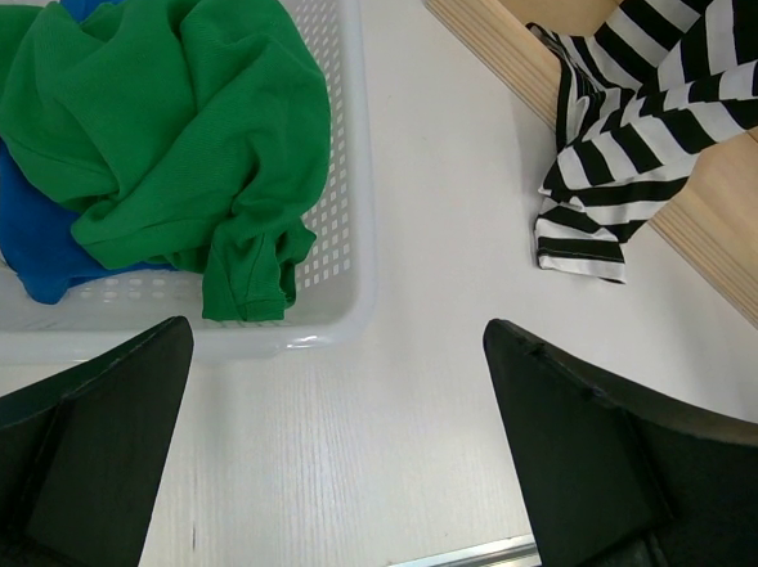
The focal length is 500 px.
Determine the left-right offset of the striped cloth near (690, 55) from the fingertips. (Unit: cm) Best guess: 28.1 cm right.
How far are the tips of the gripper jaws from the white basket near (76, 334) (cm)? Roughly 17.0 cm.
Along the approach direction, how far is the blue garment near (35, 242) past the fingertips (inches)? 5.1 in more.
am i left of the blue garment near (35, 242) no
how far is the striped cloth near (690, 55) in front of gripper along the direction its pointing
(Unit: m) Approximately 0.314 m.
